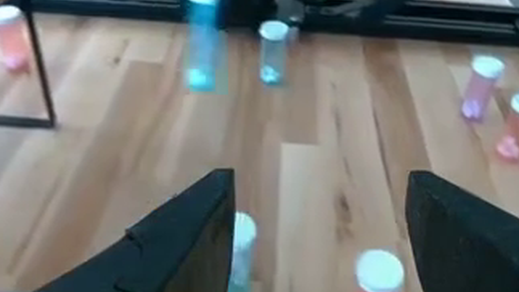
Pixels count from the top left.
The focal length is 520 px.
Operator: Sweeping your gaze from the left side of the picture, which of the pink bottle at pixel [489, 68] or the white cap at pixel [378, 268] would you notice earlier?
Robot: the white cap
Operator: Sweeping your gaze up the frame from its lower edge, which would you notice first, the pink bottle at pixel [489, 68] or the white cap at pixel [378, 268]?
Robot: the white cap
Operator: If the gripper drifted off the pink bottle at pixel [489, 68] and ended up over the white cap at pixel [378, 268], which way did it drift, left or right?
Robot: left
Operator: To focus on the pink bottle at pixel [489, 68] instead of the white cap at pixel [378, 268], should a photographer set the lens farther or nearer?
Robot: farther
